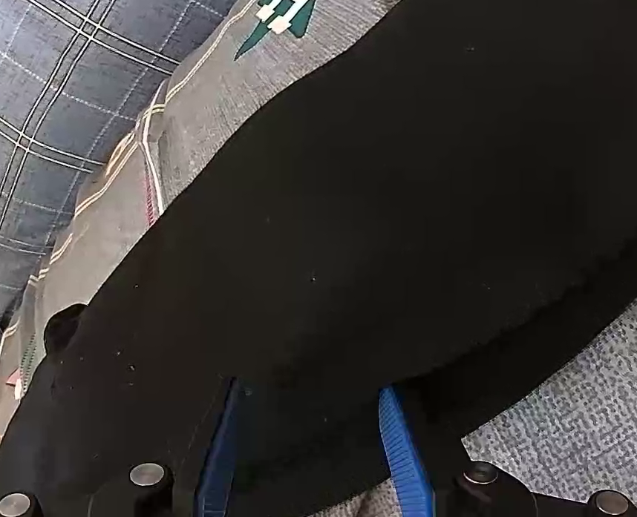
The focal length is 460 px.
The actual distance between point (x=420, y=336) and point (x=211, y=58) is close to 27 centimetres.
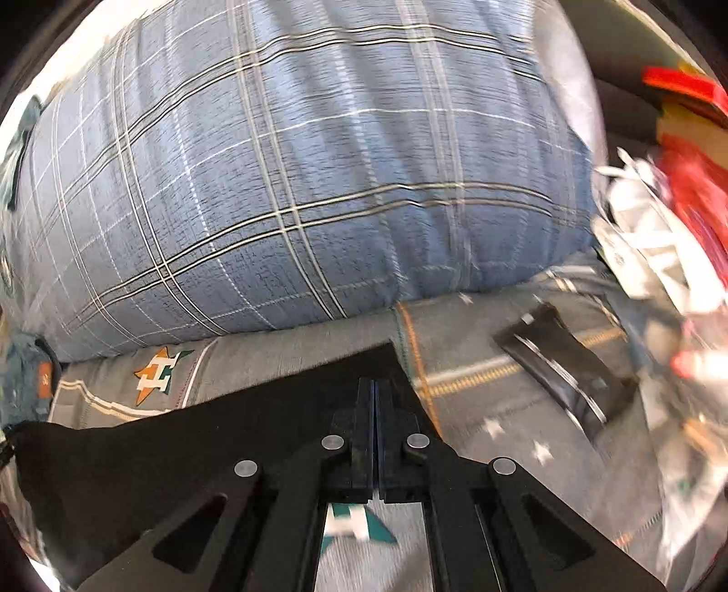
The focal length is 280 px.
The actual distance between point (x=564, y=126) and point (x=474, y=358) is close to 24 centimetres.
